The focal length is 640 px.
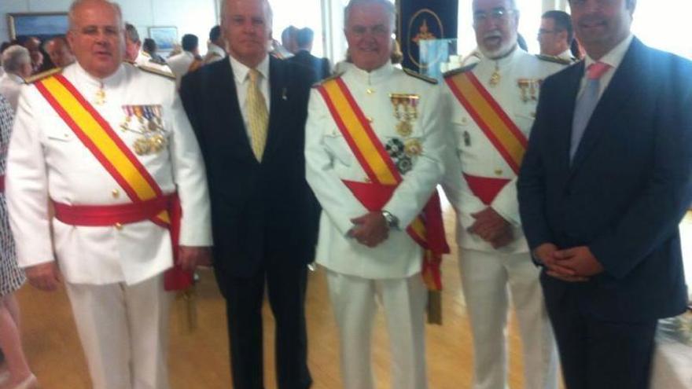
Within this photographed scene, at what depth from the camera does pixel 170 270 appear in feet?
6.92

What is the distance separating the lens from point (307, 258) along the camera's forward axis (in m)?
2.31

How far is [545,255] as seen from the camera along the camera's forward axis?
1.72 meters

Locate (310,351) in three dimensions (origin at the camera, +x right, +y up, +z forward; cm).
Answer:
(-17, -74, 300)

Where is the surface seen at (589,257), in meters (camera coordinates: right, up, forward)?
(0.61, -0.16, 1.60)

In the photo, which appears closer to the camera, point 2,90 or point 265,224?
point 265,224

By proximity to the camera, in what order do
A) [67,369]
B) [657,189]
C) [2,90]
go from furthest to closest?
[2,90] → [67,369] → [657,189]

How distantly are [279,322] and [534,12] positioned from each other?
16.9 feet

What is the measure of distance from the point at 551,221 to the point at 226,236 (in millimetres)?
1058

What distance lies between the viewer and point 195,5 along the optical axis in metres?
11.9

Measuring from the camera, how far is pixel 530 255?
6.63ft

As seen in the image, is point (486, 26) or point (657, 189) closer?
point (657, 189)

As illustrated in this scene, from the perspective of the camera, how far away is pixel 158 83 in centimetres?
204

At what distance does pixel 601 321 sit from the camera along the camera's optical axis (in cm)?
163

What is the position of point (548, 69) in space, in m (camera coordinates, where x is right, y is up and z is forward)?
(0.67, 0.41, 2.12)

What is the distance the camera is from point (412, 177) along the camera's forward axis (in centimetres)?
201

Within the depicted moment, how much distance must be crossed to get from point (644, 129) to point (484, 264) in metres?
0.78

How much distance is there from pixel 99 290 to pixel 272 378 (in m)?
1.00

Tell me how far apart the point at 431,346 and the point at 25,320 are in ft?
7.39

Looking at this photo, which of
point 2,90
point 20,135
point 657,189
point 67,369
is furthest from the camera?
point 2,90

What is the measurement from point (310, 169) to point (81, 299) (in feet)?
2.74

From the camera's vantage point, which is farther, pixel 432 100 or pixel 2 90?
pixel 2 90

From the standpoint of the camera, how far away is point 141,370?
2141 mm
